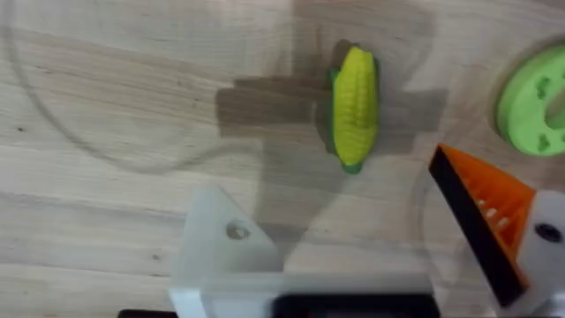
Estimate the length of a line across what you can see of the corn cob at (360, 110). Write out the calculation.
Physical span ≈ 3.1 cm
Endpoints: (332, 109), (378, 111)
Span in the image = √((378 − 332)² + (111 − 109)²) = 46 px
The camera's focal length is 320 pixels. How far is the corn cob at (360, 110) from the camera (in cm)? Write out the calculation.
Distance from the camera = focal length × physical span ÷ span in the image = 320 × 3.1 ÷ 46 = 21.6 cm
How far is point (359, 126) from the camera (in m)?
0.221
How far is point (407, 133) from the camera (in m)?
0.263
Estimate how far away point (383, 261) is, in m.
0.311
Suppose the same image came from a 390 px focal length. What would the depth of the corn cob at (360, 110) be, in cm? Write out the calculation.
Distance from the camera = focal length × physical span ÷ span in the image = 390 × 3.1 ÷ 46 = 26.3 cm
